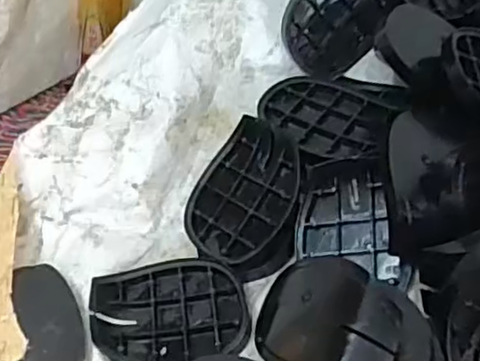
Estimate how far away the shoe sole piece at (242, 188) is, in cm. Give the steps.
Endpoints: (245, 115), (245, 282)
Actual size ≈ 14.0 cm
Size in pixels = 282 − 115 = 167 px
Focal length ≈ 630 px
Distance from the camera = focal length × actual size ÷ size in pixels = 630 × 14.0 ÷ 167 = 52.8 cm
